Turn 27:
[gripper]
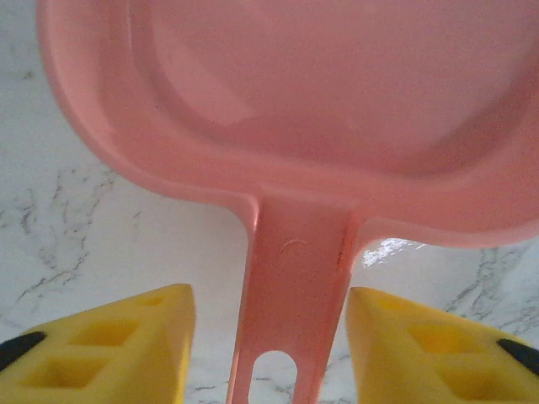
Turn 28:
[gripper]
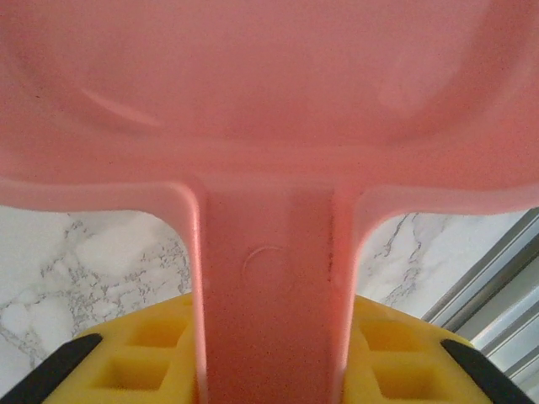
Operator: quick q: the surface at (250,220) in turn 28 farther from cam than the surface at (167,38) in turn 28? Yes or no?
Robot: no
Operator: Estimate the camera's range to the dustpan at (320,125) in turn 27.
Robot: The depth is 10.3 cm.
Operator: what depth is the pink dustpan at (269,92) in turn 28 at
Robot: The camera is 8.2 cm from the pink dustpan at (269,92) in turn 28.
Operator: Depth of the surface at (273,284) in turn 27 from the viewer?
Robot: The surface at (273,284) in turn 27 sits about 8.8 cm away.
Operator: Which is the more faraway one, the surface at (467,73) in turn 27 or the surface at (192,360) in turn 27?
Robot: The surface at (192,360) in turn 27 sits farther back.
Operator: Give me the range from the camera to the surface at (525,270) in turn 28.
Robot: Somewhere near 16.2 cm.
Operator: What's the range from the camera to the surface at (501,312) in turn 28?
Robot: Depth: 16.5 cm.
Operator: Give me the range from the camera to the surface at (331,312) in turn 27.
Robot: The camera is 8.9 cm from the surface at (331,312) in turn 27.
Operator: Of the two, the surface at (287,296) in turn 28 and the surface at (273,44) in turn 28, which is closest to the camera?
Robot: The surface at (287,296) in turn 28 is in front.
